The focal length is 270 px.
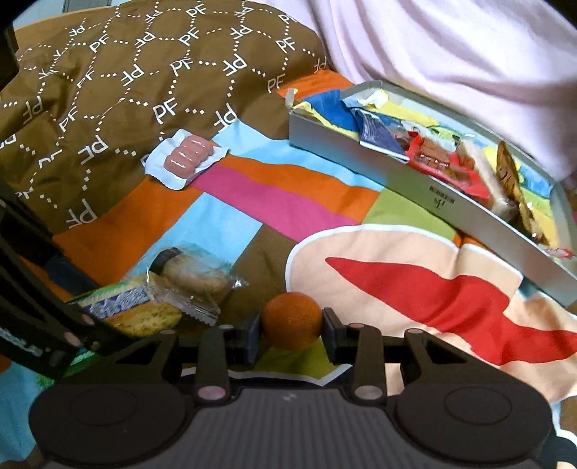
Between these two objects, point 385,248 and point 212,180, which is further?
point 212,180

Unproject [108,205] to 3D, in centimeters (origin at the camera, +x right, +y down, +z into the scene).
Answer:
(-17.4, -4.4, 21.0)

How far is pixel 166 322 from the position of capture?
141mm

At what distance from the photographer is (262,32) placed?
0.280 meters

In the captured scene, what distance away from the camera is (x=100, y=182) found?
0.203m

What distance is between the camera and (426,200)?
0.209 m

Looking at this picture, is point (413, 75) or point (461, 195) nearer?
point (461, 195)

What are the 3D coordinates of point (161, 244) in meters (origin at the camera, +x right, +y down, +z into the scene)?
(-0.103, -0.006, 0.198)

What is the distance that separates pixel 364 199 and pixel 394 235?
42 millimetres

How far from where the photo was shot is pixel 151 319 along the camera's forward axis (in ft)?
0.451

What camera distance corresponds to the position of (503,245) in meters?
0.177

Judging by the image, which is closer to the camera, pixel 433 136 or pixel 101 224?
pixel 101 224

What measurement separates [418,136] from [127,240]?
1.019 feet

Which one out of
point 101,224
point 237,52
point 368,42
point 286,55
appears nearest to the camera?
point 101,224

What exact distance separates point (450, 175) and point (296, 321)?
0.634 ft

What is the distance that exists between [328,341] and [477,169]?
0.736 feet

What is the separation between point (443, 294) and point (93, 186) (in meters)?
0.314

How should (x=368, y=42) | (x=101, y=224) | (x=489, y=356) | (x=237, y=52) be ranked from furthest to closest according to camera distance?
(x=368, y=42) > (x=237, y=52) > (x=101, y=224) > (x=489, y=356)

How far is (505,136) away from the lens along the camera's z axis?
0.290 meters

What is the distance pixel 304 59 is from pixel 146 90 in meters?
0.227

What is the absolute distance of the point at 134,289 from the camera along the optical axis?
14.5 cm

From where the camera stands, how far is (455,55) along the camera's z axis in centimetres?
27.9

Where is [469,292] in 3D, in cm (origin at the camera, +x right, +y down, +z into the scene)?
(13.3, 3.0, 16.6)
